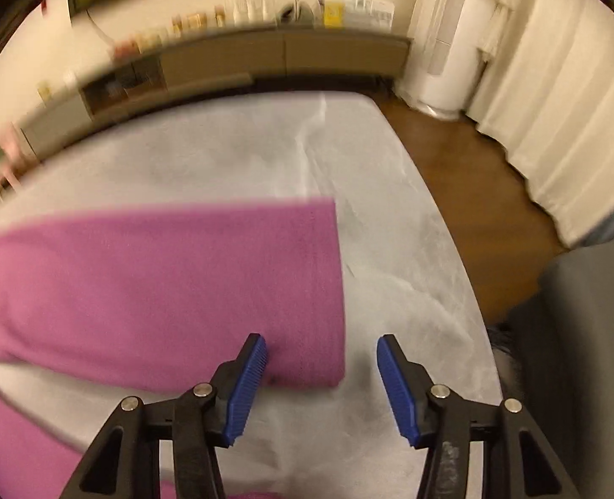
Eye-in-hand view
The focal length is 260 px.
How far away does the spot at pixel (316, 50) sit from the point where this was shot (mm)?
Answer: In camera coordinates, the spot at pixel (316, 50) has a depth of 716 mm.
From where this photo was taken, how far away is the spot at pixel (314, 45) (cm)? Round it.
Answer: The camera is separated from the spot at pixel (314, 45) by 70 cm.
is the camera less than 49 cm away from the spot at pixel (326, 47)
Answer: no
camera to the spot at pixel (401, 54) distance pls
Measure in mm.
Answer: The z-distance from the camera to the spot at pixel (401, 54) is 728 mm.
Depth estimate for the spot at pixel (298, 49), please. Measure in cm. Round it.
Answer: Looking through the camera, the spot at pixel (298, 49) is about 71 cm away.
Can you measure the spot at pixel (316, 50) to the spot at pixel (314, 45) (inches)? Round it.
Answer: The segment joining the spot at pixel (316, 50) and the spot at pixel (314, 45) has a length of 1 in.
